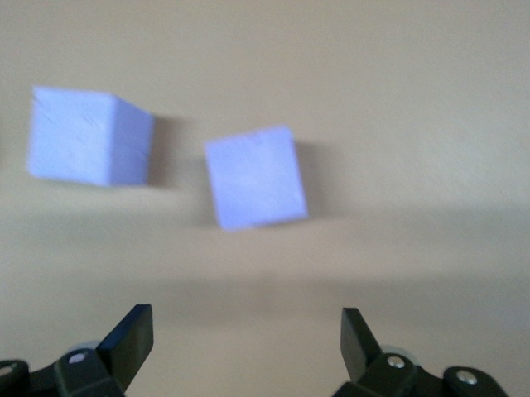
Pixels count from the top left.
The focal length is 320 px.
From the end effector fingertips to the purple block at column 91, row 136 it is 16.3 centimeters.
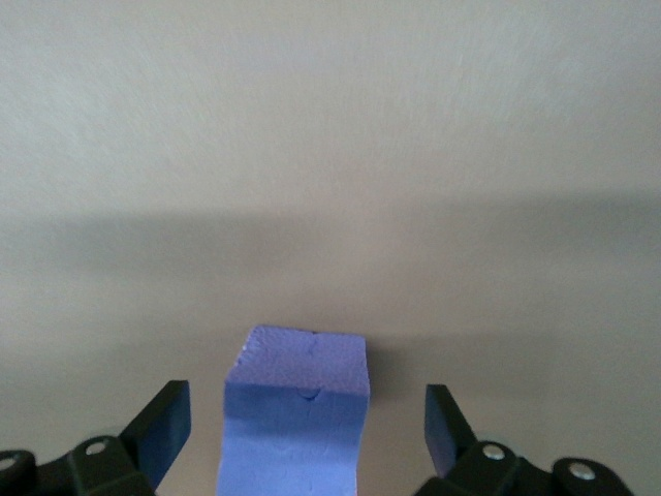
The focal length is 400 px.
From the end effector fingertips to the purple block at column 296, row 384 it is 1.7 centimeters.
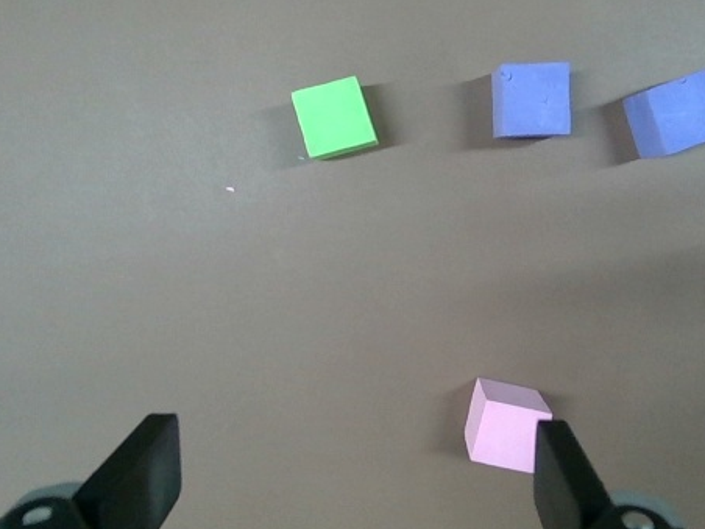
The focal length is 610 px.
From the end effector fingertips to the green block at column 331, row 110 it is 39.5 centimeters.
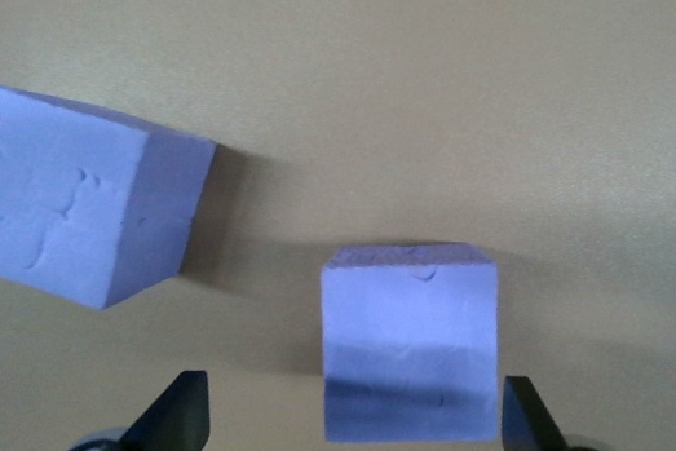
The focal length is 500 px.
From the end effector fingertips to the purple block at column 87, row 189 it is 11.1 centimeters.
